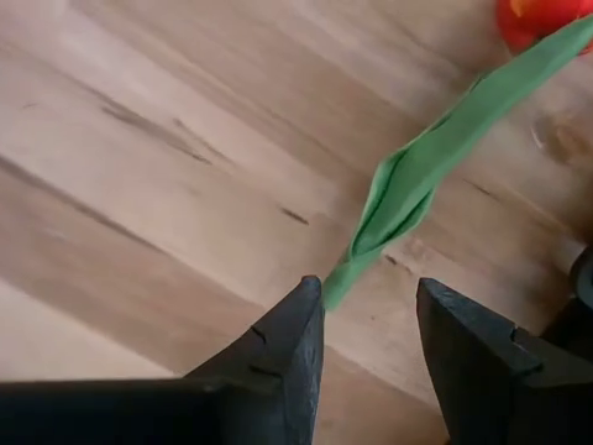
Prompt: Estimate depth: the orange flower at <554, 19>. Use mm. Use a full sentence.
Response: The estimated depth of the orange flower at <554, 19> from the camera is 96 mm.

Prompt: Of point <290, 231> and point <497, 325>, which is a longer way from the camera? Use a full sentence.
Response: In this photo, of point <290, 231> and point <497, 325>, the more distant one is point <290, 231>.

Prompt: What is the distance between the camera and point <132, 375> in mm? Use a full sentence.
Response: Point <132, 375> sits 168 mm from the camera.

Prompt: What's the depth of point <227, 228> in this frame in mm? Use a full sentence.
Response: Point <227, 228> appears at a camera distance of 148 mm.

Prompt: From the camera's viewpoint, is point <110, 360> closer in than point <556, 20>?
Response: Nope

Prompt: If I'm looking through this camera, how far away is point <266, 226> in mm? Use a full sentence.
Response: The z-distance from the camera to point <266, 226> is 147 mm.

